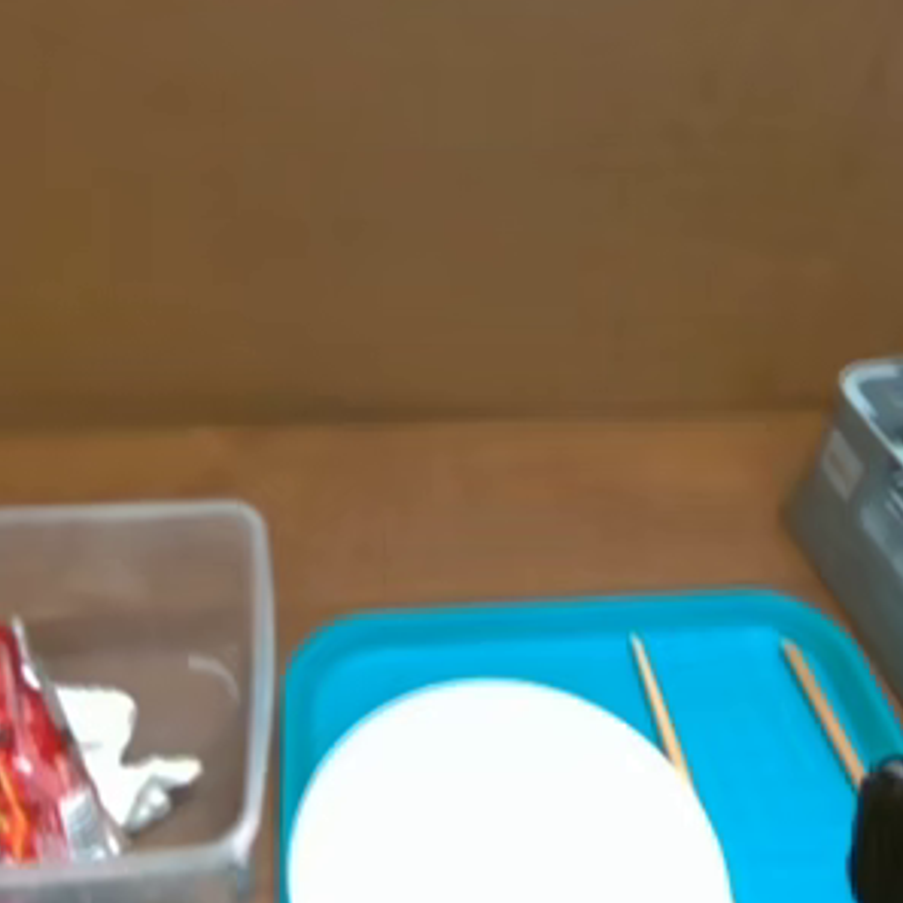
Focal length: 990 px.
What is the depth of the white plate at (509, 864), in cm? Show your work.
True size ≈ 18.6 cm
Edges: (290, 836), (712, 836)
Size in the image = 712 − 290 = 422 px
Distance = focal length × true size ÷ size in the image = 990 × 18.6 ÷ 422 = 43.6 cm
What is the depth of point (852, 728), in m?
0.498
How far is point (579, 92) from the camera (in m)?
0.550
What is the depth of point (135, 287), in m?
0.630
